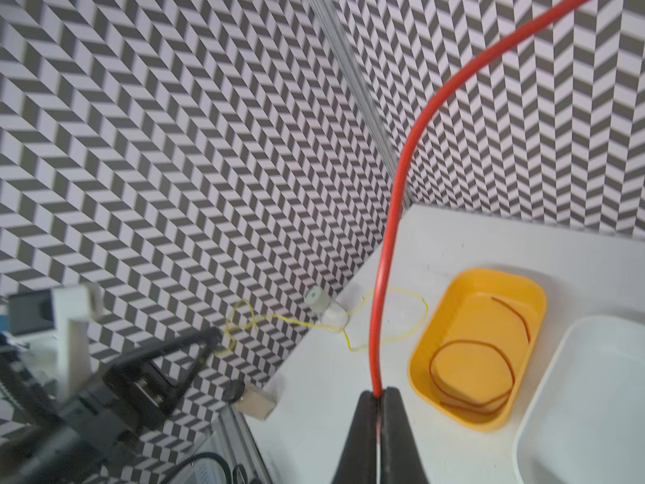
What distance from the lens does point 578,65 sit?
13.19 inches

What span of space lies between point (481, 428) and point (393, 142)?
651 mm

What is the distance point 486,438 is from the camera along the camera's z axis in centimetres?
36.3

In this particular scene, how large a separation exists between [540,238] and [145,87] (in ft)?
2.620

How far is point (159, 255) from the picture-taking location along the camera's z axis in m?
0.587

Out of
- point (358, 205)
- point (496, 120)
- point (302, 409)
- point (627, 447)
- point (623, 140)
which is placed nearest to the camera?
point (627, 447)

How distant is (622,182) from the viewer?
371mm

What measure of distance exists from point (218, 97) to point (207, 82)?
1.05 inches

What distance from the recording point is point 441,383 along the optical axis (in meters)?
0.450

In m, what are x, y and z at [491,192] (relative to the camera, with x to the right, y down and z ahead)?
(0.407, -0.113, 0.595)

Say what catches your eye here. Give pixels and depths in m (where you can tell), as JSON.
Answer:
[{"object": "white tray", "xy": [628, 398], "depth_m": 0.282}, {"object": "red cable", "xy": [388, 251]}, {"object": "yellow tray", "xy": [420, 356], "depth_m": 0.464}]

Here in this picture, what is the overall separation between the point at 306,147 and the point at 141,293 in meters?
0.453

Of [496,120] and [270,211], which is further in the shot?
[270,211]

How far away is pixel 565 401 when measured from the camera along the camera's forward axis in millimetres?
316

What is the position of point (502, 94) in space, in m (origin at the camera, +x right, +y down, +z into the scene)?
(0.322, -0.247, 0.442)

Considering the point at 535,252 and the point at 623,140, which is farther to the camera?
the point at 535,252

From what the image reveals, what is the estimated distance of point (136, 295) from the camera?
0.582 metres

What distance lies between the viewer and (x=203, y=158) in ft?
1.938
